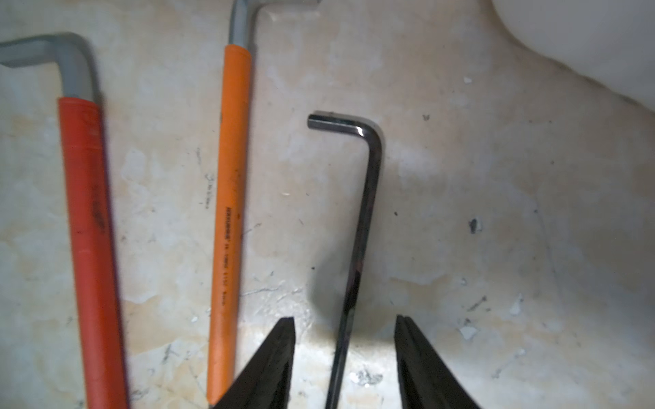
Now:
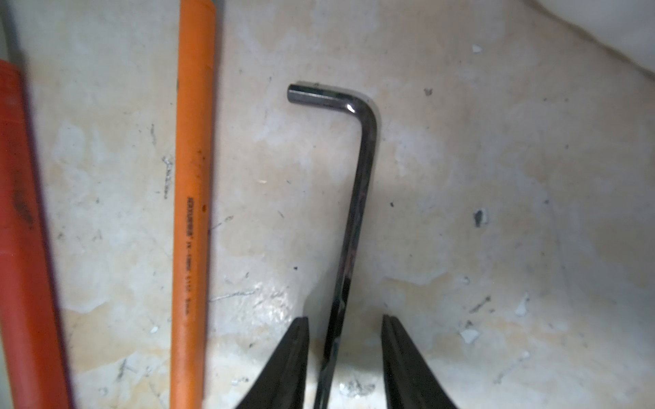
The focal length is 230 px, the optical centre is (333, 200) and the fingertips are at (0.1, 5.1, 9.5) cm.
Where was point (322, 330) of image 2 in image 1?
[336, 322]
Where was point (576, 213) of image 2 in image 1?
[563, 221]
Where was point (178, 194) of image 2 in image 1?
[218, 205]
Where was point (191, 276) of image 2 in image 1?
[227, 273]
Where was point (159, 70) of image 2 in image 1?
[205, 105]
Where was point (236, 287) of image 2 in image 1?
[263, 284]
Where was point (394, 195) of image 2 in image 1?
[397, 205]
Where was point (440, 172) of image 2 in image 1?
[438, 185]
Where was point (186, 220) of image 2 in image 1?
[225, 226]
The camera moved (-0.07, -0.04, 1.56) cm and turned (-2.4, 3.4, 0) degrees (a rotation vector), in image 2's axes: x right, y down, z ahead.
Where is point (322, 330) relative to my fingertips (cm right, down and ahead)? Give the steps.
In image 1: (336, 322)
Lens distortion: small
Without the rotation = (336, 322) rotated by (2.4, -3.4, 0) degrees = (322, 310)
Shift in y = 310 - 330 = -20 px
Pixels from centre = 310 - 200 = 110 px
Depth = (focal length * move down - pixels from centre * move ahead) / shift = (230 * (-0.04) - 110 * 1.56) / (-20) = (-9.2 - 171.6) / (-20) = -180.8 / (-20) = 9.0 cm
Right of the camera: about -0.4 cm
Down from the camera: about 4.8 cm
From the fingertips = (right, down, depth) - fingertips = (-0.4, 4.8, 9.0) - (0.1, 5.1, 9.5) = (-0.5, -0.3, -0.5) cm
Between the fingers? yes
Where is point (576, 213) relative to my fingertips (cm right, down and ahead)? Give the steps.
In image 1: (563, 221)
Lens distortion: small
Without the rotation = (563, 221) rotated by (2.4, -3.4, 0) degrees = (537, 210)
Shift in x = 537 - 576 = -39 px
Pixels from centre = 537 - 333 = 204 px
Depth = (focal length * move right - pixels from centre * move ahead) / shift = (230 * (-0.07) - 204 * 1.56) / (-39) = (-16.1 - 318.24) / (-39) = -334.34 / (-39) = 8.6 cm
Right of the camera = (x - centre x) * depth / focal length = (576 - 333) * 8.6 / 230 = 9.1 cm
Down from the camera = (y - centre y) * depth / focal length = (213 - 200) * 8.6 / 230 = 0.5 cm
From the fingertips = (right, down, depth) - fingertips = (9.1, 0.5, 8.6) - (0.1, 5.1, 9.5) = (9.0, -4.6, -0.9) cm
Between the fingers? no
